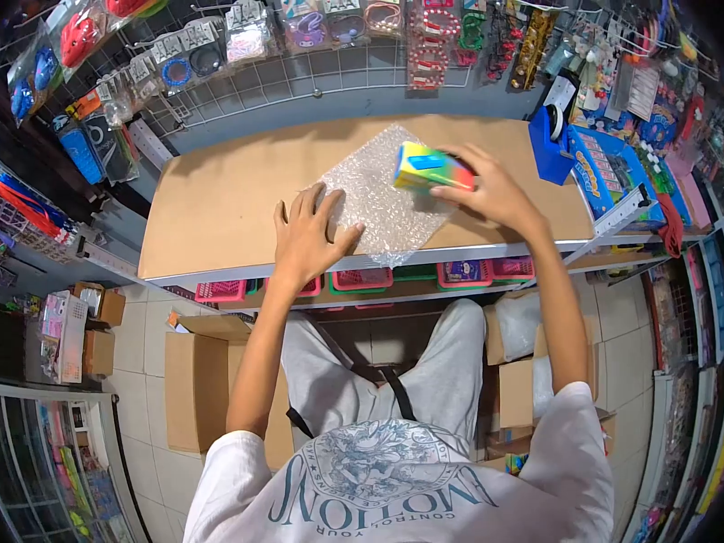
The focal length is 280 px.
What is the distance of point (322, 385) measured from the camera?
1.837ft

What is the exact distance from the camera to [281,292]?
13.98 inches

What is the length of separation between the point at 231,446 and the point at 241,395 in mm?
74

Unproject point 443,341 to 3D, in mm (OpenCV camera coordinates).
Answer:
(195, 164, 630)

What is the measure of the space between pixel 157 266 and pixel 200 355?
55.0 cm

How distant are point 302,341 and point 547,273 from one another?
21.21 inches

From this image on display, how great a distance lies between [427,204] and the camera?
41.8cm

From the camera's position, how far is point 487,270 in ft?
2.029

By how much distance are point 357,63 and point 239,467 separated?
628 millimetres

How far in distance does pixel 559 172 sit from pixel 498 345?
535 millimetres

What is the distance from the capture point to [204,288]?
0.616 meters

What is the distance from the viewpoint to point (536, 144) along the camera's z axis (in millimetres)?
450

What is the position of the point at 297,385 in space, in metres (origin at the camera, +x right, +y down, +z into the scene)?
(-0.142, 0.254, 0.570)

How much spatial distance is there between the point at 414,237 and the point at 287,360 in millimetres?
418

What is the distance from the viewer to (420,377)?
1.888 feet

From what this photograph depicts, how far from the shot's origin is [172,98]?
379 millimetres

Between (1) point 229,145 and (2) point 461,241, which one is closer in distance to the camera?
(2) point 461,241

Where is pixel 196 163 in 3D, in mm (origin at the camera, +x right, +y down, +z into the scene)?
(-347, -233, 484)

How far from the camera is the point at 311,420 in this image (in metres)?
0.523
